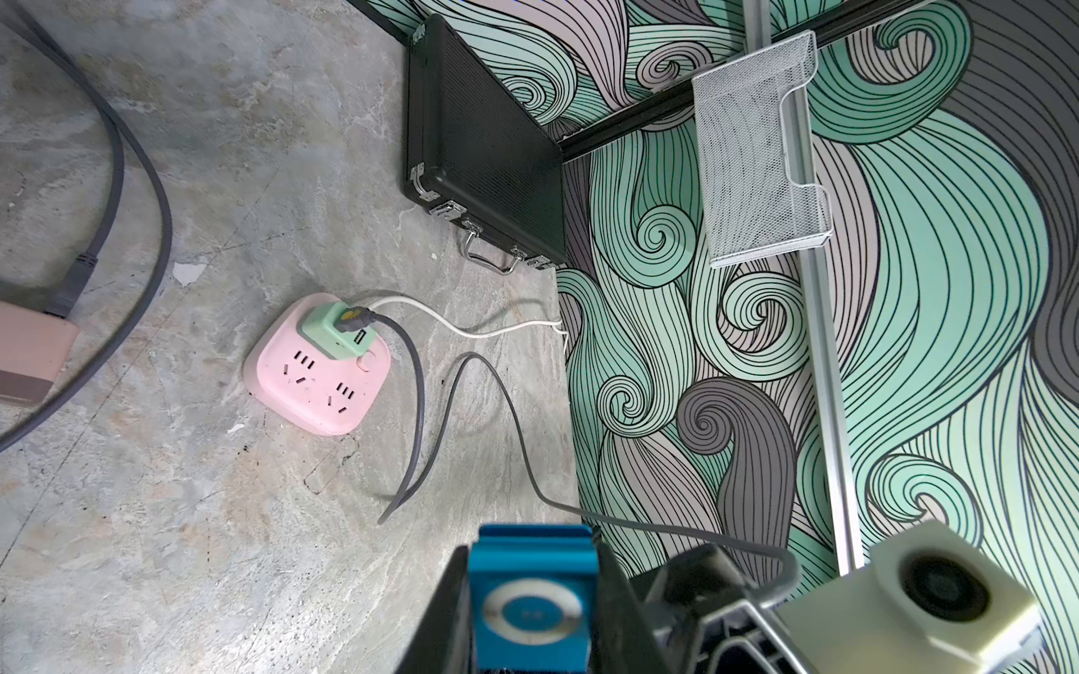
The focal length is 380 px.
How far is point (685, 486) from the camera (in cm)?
67.7
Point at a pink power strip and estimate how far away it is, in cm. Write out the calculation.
Location: (320, 391)
Opposite edges: (272, 326), (368, 408)
Size in pixels = √((368 − 272)² + (408 − 326)²) = 126 px
Physical size ≈ 10.0 cm
Distance = focal length × physical size ÷ size in pixels = 380 × 10.0 ÷ 126 = 30.2 cm
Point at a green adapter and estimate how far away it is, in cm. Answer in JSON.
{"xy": [343, 345], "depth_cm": 29.3}
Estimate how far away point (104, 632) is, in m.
0.224
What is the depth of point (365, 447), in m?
0.373
